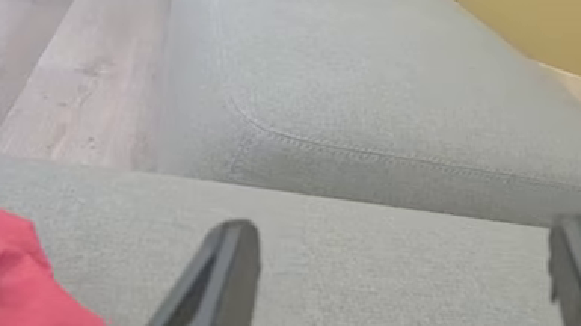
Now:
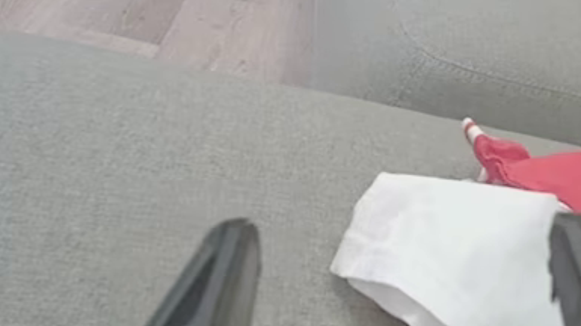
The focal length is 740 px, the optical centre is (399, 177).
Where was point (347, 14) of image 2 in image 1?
[185, 89]
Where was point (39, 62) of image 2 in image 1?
out of view
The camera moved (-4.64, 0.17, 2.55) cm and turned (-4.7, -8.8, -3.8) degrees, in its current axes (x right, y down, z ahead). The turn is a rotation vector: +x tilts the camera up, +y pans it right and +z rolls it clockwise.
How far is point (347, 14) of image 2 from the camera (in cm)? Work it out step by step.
Match in image 1: (185, 89)
Lens distortion: small
Corrected for the turn = (185, 89) rotated by (4.7, 8.8, 3.8) degrees = (310, 20)
Shift in x = 310 - 347 = -37 px
Pixels from centre = 310 - 399 = -89 px
Depth = (focal length * move right - pixels from centre * move ahead) / shift = (740 * (-4.64) - (-89) * 2.55) / (-37) = (-3433.6 - (-226.95)) / (-37) = -3206.65 / (-37) = 86.7 cm
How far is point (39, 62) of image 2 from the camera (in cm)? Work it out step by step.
Match in image 1: out of view, so can't triangulate
Depth ~ 38.7 cm
